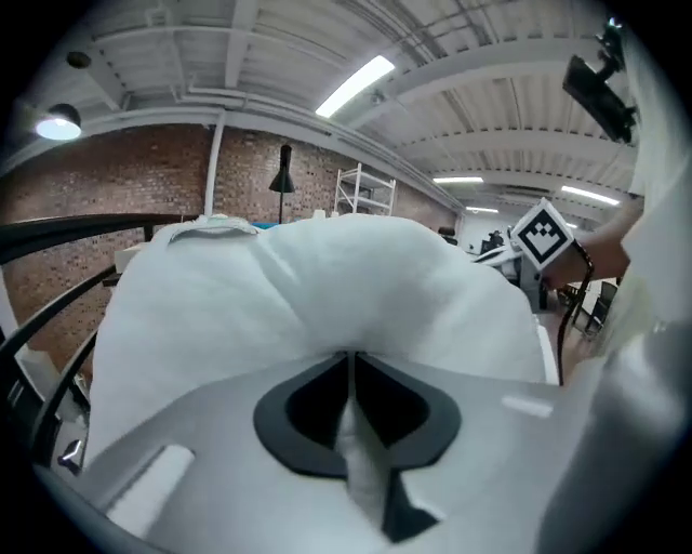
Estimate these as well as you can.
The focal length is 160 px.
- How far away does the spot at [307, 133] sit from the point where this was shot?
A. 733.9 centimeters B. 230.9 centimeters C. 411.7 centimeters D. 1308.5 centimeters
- B
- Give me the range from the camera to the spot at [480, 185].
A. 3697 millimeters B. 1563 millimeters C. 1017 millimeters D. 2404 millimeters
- A
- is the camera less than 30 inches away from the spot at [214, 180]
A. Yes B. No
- B
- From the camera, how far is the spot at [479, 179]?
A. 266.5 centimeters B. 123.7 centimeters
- A
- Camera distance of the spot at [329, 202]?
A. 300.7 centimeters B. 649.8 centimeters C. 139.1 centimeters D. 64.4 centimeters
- A
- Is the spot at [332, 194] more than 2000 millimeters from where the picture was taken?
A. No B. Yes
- B
